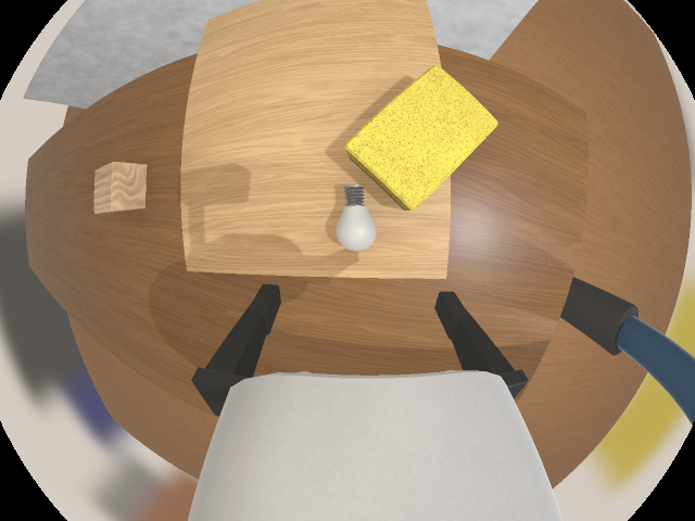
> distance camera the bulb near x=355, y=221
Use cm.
Depth: 17.9 centimetres.
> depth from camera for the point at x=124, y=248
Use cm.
Somewhere near 24.9 centimetres.
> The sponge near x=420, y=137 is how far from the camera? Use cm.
The sponge near x=420, y=137 sits about 15.2 centimetres away.
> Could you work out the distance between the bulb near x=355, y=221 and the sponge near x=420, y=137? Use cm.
The distance is about 8.1 centimetres.
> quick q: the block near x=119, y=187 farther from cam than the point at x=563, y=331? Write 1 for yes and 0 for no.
0
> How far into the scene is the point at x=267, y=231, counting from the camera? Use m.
0.220 metres or so.
